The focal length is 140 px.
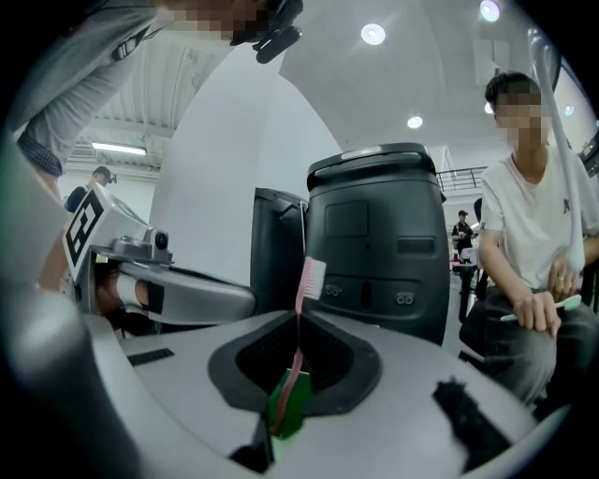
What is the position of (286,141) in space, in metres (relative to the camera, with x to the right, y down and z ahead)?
(-0.183, -1.255, 1.571)

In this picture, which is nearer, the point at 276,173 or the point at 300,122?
the point at 276,173

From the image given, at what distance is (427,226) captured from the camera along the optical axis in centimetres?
33.4

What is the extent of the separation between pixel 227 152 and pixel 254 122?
15.9cm

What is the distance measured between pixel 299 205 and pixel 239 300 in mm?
837

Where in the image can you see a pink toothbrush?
[308,280]

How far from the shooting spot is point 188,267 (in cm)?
25.4

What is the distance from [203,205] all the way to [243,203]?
0.102m

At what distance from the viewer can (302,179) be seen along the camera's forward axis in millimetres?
1774

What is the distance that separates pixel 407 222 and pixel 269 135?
1.660 metres

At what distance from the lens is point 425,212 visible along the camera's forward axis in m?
0.339

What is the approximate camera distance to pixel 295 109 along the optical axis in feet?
5.584

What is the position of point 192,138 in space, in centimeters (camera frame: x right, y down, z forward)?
(-26.2, -24.5, 24.4)

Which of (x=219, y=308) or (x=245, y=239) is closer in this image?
(x=219, y=308)

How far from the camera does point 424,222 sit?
0.338 m

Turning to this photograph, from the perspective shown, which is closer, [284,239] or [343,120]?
[284,239]

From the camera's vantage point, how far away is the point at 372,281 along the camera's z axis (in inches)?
15.76

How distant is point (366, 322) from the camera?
39.4 centimetres
